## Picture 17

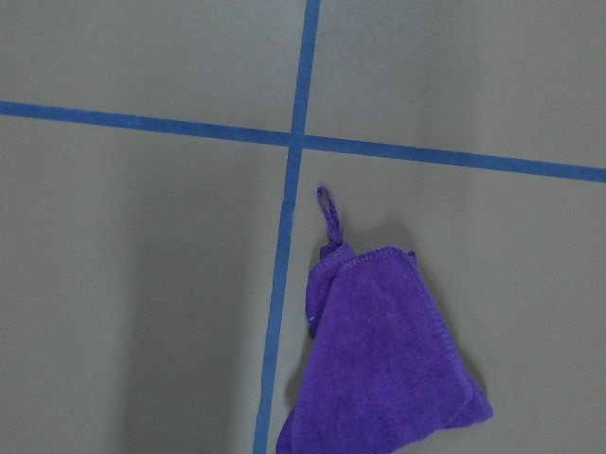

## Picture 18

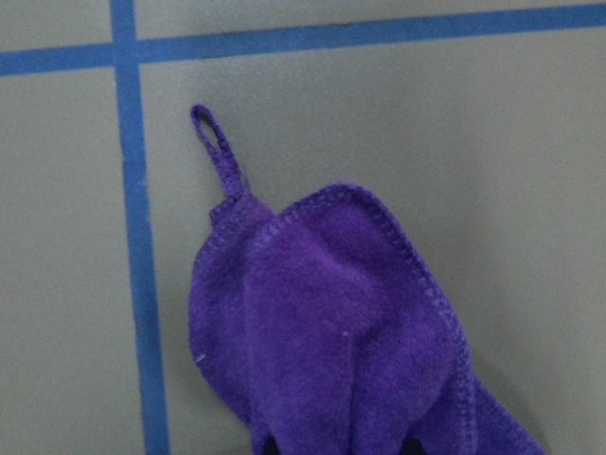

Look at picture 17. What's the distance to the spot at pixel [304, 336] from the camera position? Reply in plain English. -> The spot at pixel [304, 336] appears at a camera distance of 32.7cm.
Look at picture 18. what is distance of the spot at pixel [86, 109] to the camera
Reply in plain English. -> The spot at pixel [86, 109] lies at roughly 17.9cm from the camera.
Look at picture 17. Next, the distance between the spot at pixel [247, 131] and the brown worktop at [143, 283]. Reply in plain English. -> The direct distance between the spot at pixel [247, 131] and the brown worktop at [143, 283] works out to 13.7cm.
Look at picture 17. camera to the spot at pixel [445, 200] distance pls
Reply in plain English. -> In camera coordinates, the spot at pixel [445, 200] has a depth of 32.2cm.
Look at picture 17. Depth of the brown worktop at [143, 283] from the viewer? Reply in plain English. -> From the lens, the brown worktop at [143, 283] is about 32.8cm away.
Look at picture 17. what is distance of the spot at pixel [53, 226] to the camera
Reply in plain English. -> The distance from the camera to the spot at pixel [53, 226] is 32.7cm.
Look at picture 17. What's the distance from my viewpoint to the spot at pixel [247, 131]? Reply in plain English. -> Relative to the camera, the spot at pixel [247, 131] sits at a depth of 32.2cm.
